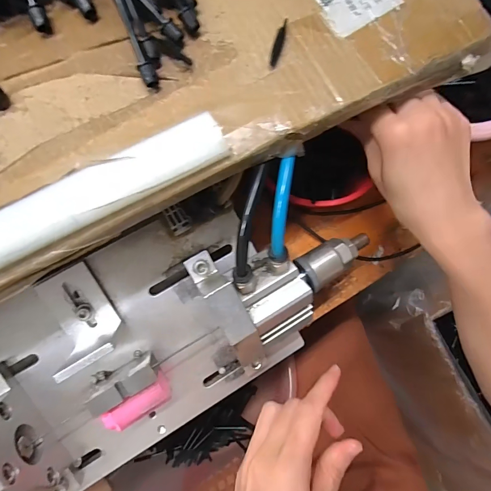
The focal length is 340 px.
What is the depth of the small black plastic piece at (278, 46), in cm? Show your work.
Opposite edges: (286, 18), (271, 68)
Actual size ≈ 3.2 cm
Size in pixels = sqrt((286 - 271)^2 + (68 - 18)^2) = 52 px
Distance = focal length * actual size / size in pixels = 340 * 3.2 / 52 = 20.9 cm
